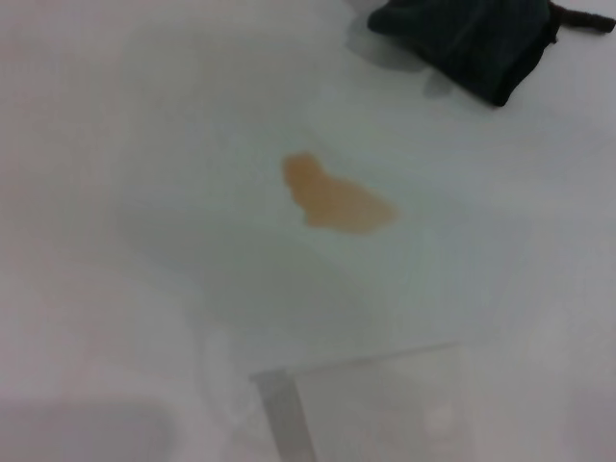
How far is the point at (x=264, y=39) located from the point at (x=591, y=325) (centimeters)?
approximately 23.8 cm
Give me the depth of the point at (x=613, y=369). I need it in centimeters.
approximately 30.2 cm
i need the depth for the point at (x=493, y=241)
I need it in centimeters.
approximately 31.8 cm
